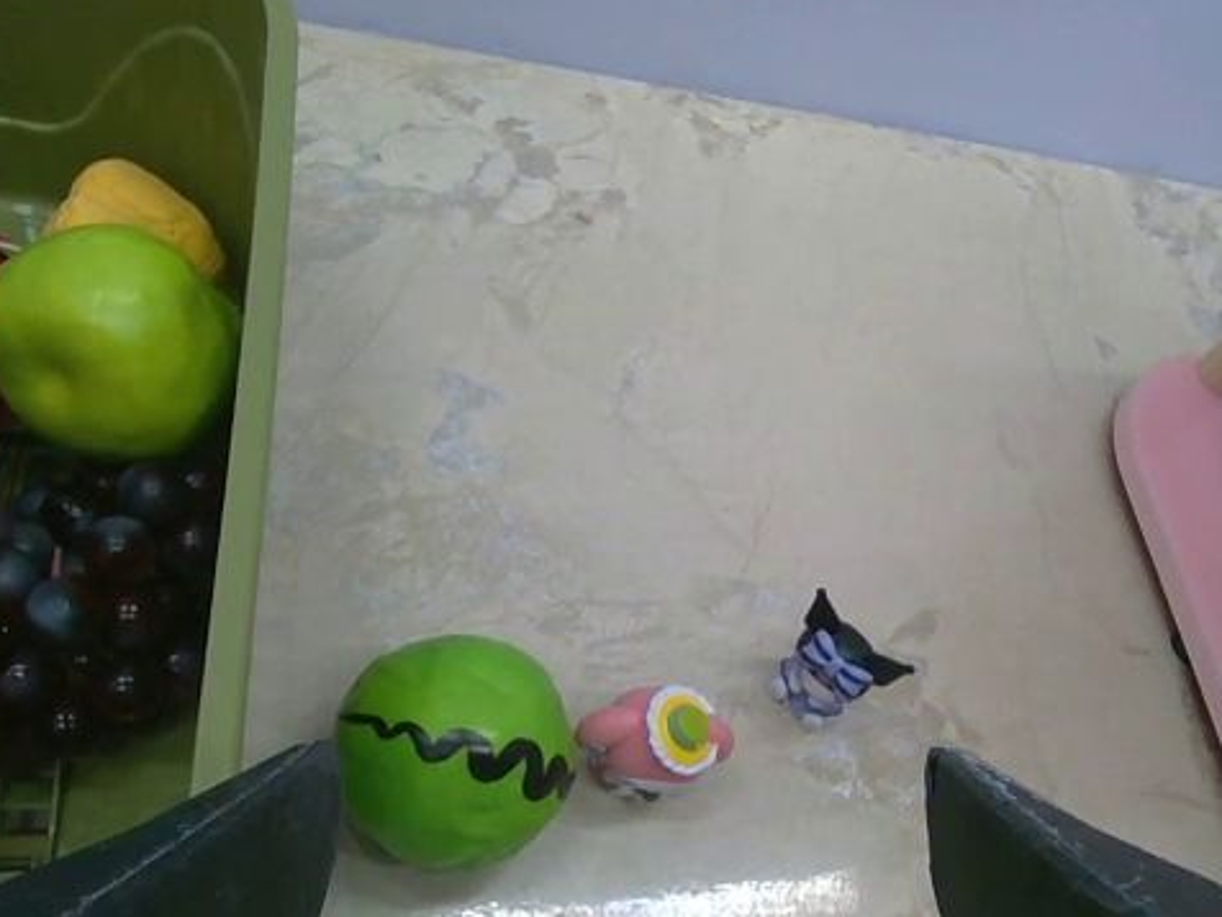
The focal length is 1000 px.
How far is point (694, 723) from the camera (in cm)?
36.6
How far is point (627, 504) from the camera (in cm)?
47.1
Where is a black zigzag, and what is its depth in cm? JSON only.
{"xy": [489, 766], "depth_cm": 31.4}
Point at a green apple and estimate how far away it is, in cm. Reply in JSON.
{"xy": [111, 348], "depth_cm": 29.2}
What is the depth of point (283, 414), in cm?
43.4
